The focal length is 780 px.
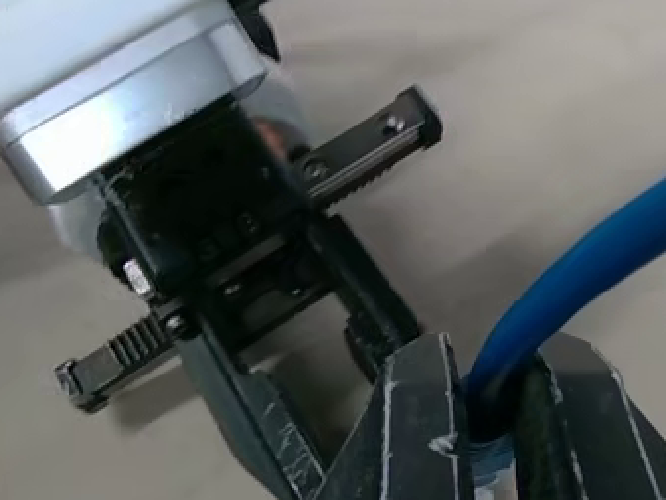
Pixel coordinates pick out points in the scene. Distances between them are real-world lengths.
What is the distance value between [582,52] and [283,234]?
14.7cm

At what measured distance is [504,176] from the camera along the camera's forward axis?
0.224m

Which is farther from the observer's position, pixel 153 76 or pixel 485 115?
pixel 485 115

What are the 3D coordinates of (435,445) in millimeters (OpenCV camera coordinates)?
(9, 18, 70)

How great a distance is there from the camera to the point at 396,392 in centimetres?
7.9

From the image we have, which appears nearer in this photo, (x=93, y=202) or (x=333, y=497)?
(x=333, y=497)

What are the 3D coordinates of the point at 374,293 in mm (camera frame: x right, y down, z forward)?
(9, 9, 163)

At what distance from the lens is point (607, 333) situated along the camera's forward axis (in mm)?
183

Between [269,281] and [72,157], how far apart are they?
0.052 m

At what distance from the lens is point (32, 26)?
0.130m

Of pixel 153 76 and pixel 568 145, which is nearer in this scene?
pixel 153 76

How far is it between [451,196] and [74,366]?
11.0 cm

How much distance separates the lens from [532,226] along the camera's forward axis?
0.210 metres

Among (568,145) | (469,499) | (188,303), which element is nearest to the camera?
(469,499)

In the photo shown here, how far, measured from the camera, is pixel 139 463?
18.6cm

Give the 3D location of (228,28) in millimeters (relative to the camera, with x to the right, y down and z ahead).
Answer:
(-18, -40, 143)

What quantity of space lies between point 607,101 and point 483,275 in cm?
7.9

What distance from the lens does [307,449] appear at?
0.156m

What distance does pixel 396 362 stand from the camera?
3.34 inches

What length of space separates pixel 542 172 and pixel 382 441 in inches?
6.54

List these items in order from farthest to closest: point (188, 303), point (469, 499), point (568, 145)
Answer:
point (568, 145) > point (188, 303) > point (469, 499)

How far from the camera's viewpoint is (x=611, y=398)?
73mm

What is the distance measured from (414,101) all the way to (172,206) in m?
0.059
